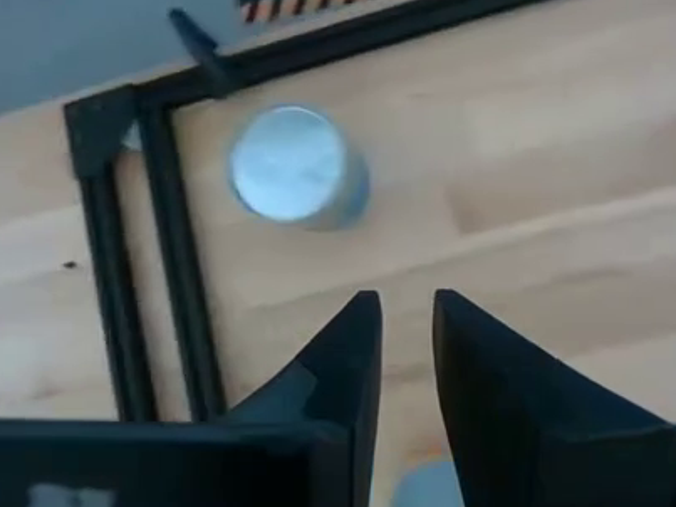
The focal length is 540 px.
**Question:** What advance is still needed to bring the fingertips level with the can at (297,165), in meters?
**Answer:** 0.196 meters.

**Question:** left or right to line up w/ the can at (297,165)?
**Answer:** Left.

